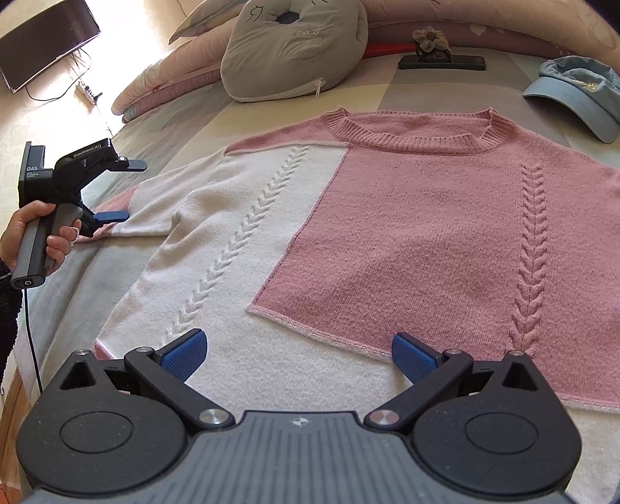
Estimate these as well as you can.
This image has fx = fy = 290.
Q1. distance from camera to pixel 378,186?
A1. 23.5 centimetres

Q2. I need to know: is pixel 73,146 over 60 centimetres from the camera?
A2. Yes

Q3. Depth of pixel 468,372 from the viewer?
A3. 7.6 centimetres

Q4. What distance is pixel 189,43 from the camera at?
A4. 68.4 centimetres

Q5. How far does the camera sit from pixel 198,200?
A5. 30.5 centimetres

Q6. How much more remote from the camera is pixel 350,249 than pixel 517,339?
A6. 7.8 centimetres

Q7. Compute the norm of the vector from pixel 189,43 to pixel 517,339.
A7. 106.7 centimetres

